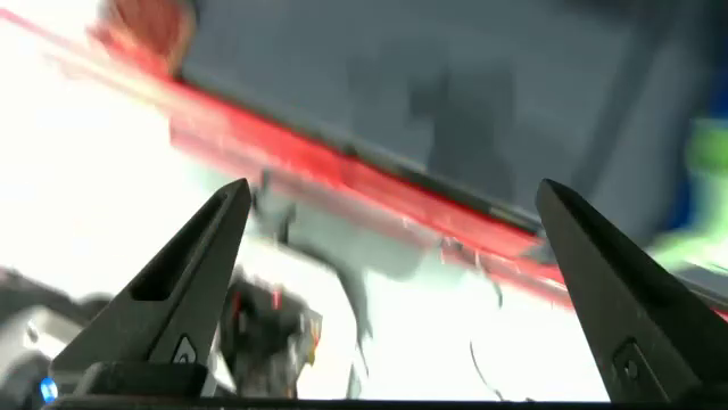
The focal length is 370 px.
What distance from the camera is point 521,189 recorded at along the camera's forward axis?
0.22 m

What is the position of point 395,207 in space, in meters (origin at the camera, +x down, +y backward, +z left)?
(0.003, -0.262, -0.023)

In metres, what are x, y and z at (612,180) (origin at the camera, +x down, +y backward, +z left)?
(-0.014, -0.220, -0.150)

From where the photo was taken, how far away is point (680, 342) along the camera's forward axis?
0.213 feet

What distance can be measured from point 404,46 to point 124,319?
0.22 meters

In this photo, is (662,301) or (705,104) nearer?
(662,301)

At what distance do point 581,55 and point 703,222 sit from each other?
115mm

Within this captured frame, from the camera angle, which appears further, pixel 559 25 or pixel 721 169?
pixel 559 25

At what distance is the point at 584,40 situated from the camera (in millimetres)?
226

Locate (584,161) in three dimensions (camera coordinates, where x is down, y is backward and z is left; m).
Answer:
(-0.025, -0.222, -0.134)

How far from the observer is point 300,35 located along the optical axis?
247 millimetres

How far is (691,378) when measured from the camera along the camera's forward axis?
0.06 m

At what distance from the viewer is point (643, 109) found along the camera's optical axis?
0.22 meters

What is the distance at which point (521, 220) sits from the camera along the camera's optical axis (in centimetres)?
22.5

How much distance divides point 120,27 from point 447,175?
0.20 m

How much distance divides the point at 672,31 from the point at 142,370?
0.30 meters

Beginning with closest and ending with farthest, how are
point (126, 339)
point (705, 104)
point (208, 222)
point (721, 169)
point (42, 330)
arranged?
point (126, 339) < point (208, 222) < point (721, 169) < point (705, 104) < point (42, 330)

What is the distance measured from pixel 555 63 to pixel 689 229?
0.12m

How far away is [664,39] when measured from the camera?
8.72 inches

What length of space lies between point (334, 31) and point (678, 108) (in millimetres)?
216

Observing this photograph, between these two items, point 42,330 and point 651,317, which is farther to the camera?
point 42,330

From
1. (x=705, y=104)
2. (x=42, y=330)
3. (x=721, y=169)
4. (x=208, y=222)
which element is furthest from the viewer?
(x=42, y=330)

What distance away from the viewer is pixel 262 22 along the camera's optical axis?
0.25 meters
